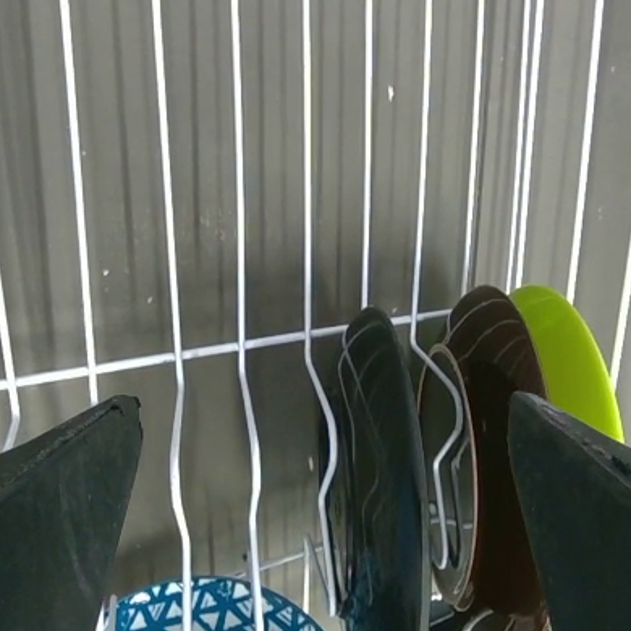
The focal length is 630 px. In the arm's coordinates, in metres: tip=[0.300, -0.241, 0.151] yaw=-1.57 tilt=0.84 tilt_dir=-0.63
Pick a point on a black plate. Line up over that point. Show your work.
Black plate: pixel (379, 495)
Spot straight below the gripper: (146, 316)
Gap right in the image ≈ 0.040 m
Gap up in the image ≈ -0.047 m
Image right, in the arm's axes = (cos(yaw), sin(yaw)) = (cos(-1.57), sin(-1.57)) = (0.001, -1.000)
Image up, in the arm's axes = (-sin(yaw), cos(yaw)) = (1.000, 0.001)
Move = gap right × image right + gap up × image up = 0.040 × (0.001, -1.000) + (-0.047) × (1.000, 0.001) = (-0.047, -0.040) m
Target = tip + move = (0.300, -0.241) + (-0.047, -0.040) = (0.253, -0.281) m
Length of the move = √((-0.047)² + (-0.040)²) = 0.062 m
Lined up before the move (within 0.02 m)? 0.062 ≥ 0.02, so no
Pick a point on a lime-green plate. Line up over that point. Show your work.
Lime-green plate: pixel (573, 366)
Spot straight below the gripper: (146, 316)
Gap right in the image ≈ 0.131 m
Gap up in the image ≈ -0.017 m
Image right, in the arm's axes = (cos(yaw), sin(yaw)) = (cos(-1.57), sin(-1.57)) = (0.001, -1.000)
Image up, in the arm's axes = (-sin(yaw), cos(yaw)) = (1.000, 0.001)
Move = gap right × image right + gap up × image up = 0.131 × (0.001, -1.000) + (-0.017) × (1.000, 0.001) = (-0.017, -0.131) m
Target = tip + move = (0.300, -0.241) + (-0.017, -0.131) = (0.283, -0.372) m
Length of the move = √((-0.017)² + (-0.131)²) = 0.132 m
Lined up before the move (within 0.02 m)? 0.132 ≥ 0.02, so no
